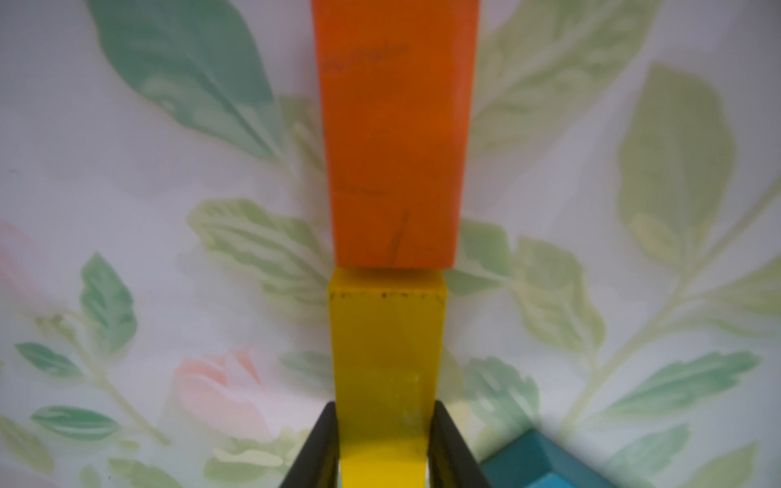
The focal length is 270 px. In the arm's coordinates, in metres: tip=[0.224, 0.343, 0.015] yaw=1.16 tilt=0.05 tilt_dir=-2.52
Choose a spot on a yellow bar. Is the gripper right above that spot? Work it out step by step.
Yellow bar: pixel (386, 371)
Going straight down, the gripper lands at: (386, 405)
Offset right in the image ≈ 0.001 m
Offset up in the image ≈ 0.026 m
Image right, in the arm's axes = (cos(yaw), sin(yaw)) = (cos(1.16), sin(1.16)) = (0.399, 0.917)
Image up, in the arm's axes = (-sin(yaw), cos(yaw)) = (-0.917, 0.399)
Move = offset right × image right + offset up × image up = 0.001 × (0.399, 0.917) + 0.026 × (-0.917, 0.399) = (-0.023, 0.011) m
New position = tip + move = (0.224, 0.343) + (-0.023, 0.011) = (0.201, 0.354) m
Length of the move = √((-0.023)² + 0.011²) = 0.025 m
Lined up (within 0.02 m)? 0.025 ≥ 0.02, so no
